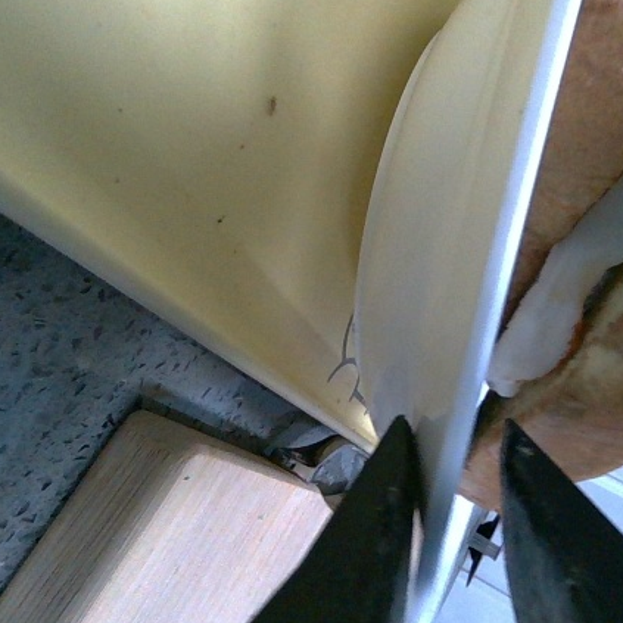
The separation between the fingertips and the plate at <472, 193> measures 43mm.
